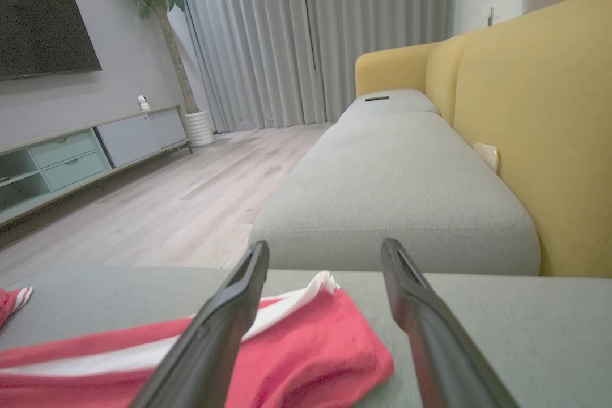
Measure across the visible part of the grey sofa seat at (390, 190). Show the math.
Real size ≈ 50.1 cm
Opposite edges: (279, 188), (513, 194)
Apparent size = √((513 - 279)² + (194 - 188)²) = 234 px
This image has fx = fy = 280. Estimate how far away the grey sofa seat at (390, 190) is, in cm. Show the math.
Distance from the camera = focal length · real size / apparent size = 280 · 50.1 / 234 = 59.9 cm
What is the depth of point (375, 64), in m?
2.381
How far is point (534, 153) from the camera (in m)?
0.532
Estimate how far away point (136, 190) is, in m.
2.048
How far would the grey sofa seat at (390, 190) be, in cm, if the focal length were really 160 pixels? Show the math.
Distance from the camera = focal length · real size / apparent size = 160 · 50.1 / 234 = 34.3 cm
